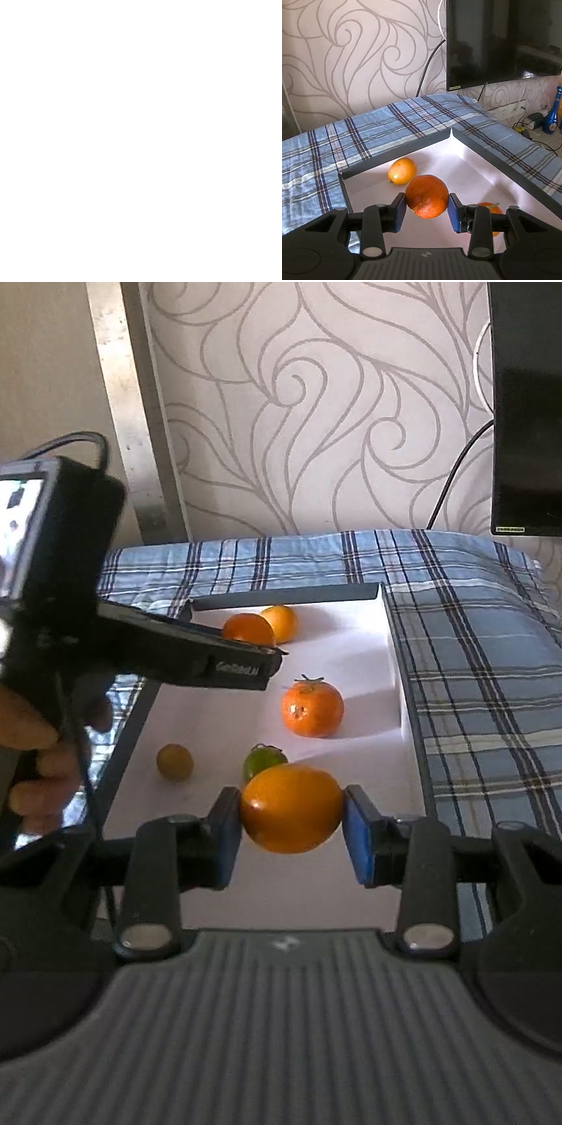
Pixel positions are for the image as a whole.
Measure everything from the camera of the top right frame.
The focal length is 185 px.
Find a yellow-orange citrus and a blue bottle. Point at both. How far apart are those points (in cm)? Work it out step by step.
Yellow-orange citrus: at (401, 171), depth ≈ 22.0 cm
Blue bottle: at (552, 115), depth ≈ 91.5 cm
Difference in the image plane ≈ 83.1 cm
Depth difference = 91.5 - 22.0 = 69.5 cm
Total distance = √(difference in the image plane² + depth difference²) = √(83.1² + 69.5²) = 108.3 cm
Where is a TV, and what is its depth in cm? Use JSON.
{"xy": [504, 41], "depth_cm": 52.3}
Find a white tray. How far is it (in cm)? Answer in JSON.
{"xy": [466, 167], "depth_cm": 24.9}
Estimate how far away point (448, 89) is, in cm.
52.6
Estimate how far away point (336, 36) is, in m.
0.351
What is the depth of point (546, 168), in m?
0.248
